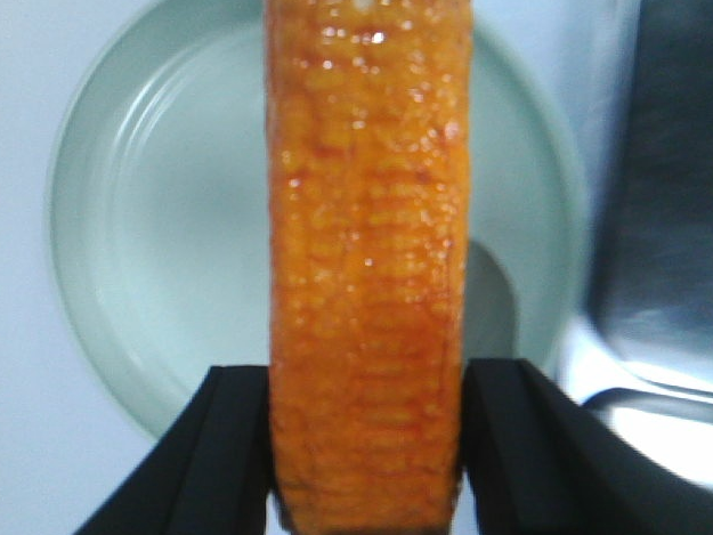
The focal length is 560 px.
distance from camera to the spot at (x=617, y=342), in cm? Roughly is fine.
17 centimeters
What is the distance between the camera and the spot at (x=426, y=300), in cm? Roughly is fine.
9 centimeters
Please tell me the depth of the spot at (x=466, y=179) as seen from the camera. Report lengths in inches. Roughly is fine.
4 inches
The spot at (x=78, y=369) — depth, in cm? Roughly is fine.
25 centimeters
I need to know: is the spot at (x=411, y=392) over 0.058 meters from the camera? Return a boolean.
True
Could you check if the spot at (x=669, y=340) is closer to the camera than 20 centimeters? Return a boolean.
True
